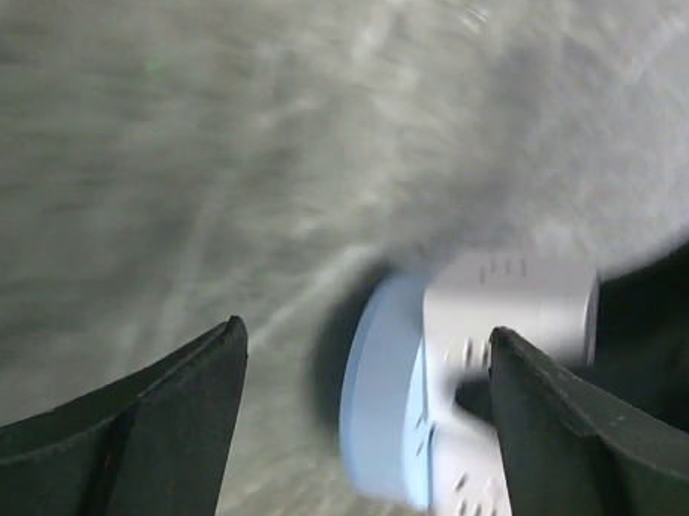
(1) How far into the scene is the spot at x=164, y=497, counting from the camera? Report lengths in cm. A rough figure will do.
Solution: Maybe 10 centimetres.
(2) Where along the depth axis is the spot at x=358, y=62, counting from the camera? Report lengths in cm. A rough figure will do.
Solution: Roughly 21 centimetres from the viewpoint.
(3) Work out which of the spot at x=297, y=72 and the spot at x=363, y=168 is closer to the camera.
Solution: The nearer one is the spot at x=297, y=72.
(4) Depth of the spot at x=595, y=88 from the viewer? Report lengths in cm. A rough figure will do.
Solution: Maybe 38 centimetres.
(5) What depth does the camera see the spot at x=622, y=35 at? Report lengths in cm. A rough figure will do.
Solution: I'd say 38 centimetres.
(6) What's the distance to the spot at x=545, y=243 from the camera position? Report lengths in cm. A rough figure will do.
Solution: It's about 40 centimetres away.
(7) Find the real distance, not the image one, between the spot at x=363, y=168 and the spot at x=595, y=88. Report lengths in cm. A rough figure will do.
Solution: They're about 23 centimetres apart.
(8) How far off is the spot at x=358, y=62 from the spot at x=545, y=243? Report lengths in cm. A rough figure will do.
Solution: Estimated: 23 centimetres.
